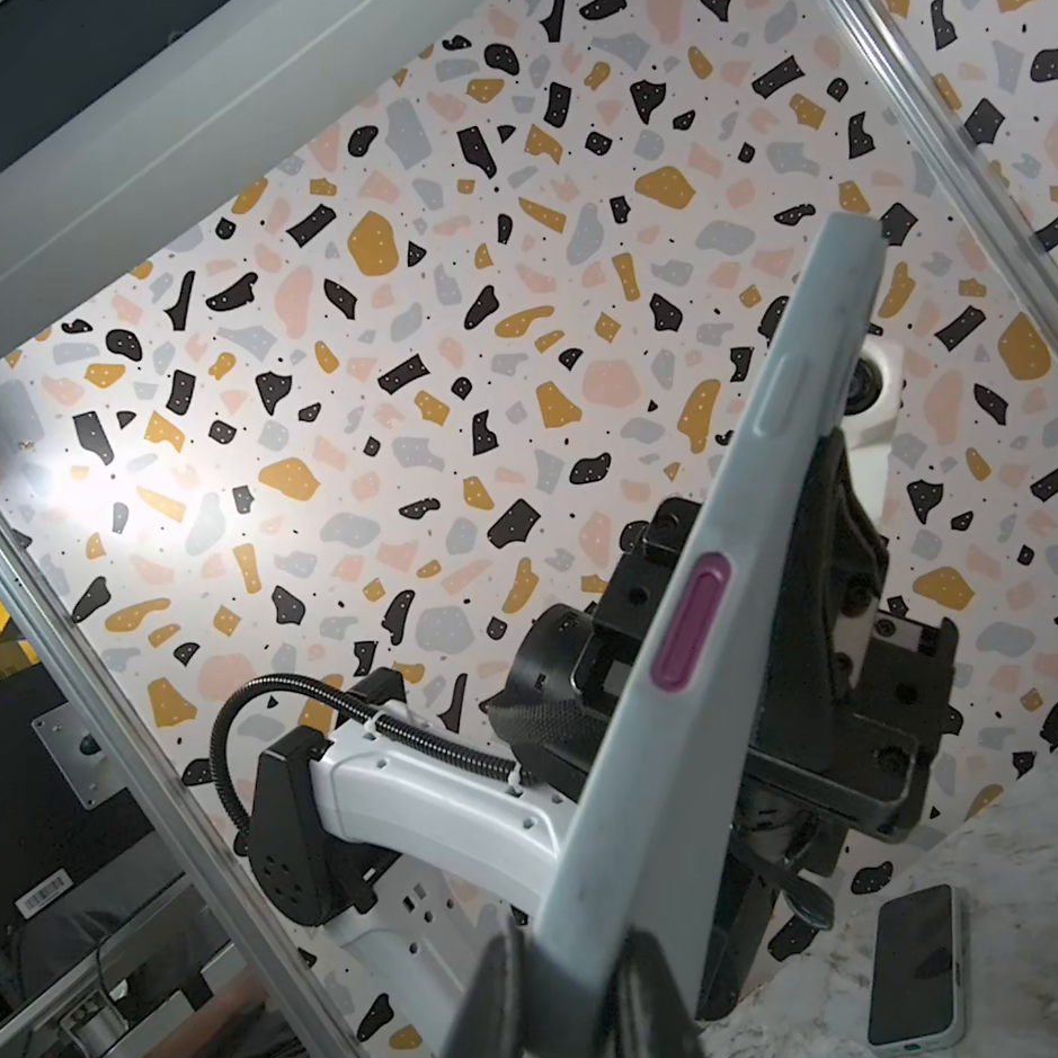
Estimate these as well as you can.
[request] How wide is the phone @ (919, 957) from the gripper's point of view? Measure in inches. Digits only.
[reply] 2.8
